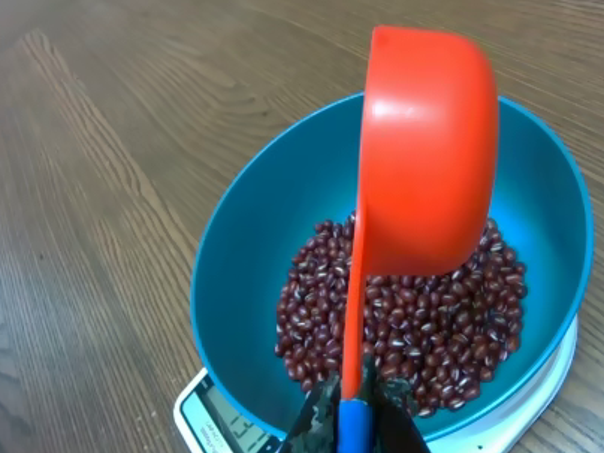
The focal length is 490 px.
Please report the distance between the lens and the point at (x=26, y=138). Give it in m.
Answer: 0.603
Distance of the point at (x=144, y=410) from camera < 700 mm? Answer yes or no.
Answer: yes
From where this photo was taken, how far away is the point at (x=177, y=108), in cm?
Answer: 50.8
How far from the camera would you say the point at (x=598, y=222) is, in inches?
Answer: 10.2
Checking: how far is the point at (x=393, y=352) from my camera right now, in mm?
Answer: 211
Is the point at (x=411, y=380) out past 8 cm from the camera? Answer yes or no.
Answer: yes
